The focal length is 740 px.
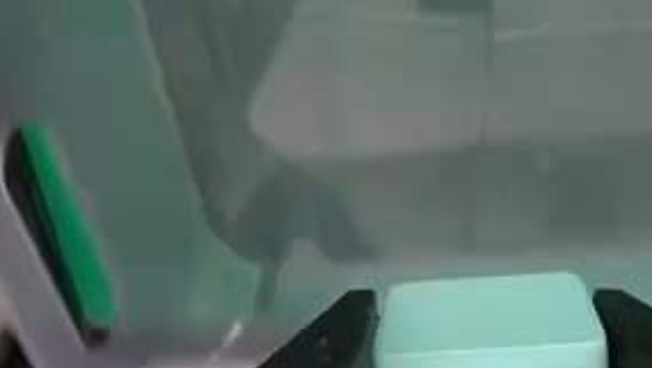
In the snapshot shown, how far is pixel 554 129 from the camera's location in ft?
0.648

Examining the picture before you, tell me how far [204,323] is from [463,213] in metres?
0.081

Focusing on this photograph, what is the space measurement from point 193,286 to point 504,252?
0.305 ft

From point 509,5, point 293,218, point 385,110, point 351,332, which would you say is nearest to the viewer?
point 351,332

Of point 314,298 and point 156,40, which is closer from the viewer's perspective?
point 156,40

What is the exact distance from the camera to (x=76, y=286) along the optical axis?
243 millimetres

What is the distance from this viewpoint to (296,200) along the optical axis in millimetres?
221

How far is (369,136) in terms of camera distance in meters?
0.205

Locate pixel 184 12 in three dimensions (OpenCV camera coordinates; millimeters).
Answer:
(-35, -43, 190)

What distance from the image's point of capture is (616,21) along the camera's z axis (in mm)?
177

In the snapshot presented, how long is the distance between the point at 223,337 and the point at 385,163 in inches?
2.66

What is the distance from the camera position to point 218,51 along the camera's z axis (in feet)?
0.641

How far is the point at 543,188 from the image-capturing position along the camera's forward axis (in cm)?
20.9

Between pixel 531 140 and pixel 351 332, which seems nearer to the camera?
pixel 351 332

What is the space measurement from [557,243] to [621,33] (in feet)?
0.228

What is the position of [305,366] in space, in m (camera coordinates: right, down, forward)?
(-0.002, 0.019, 0.079)

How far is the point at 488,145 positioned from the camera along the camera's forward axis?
20.3 cm

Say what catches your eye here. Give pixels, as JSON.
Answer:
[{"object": "clear bin", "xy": [355, 53]}]
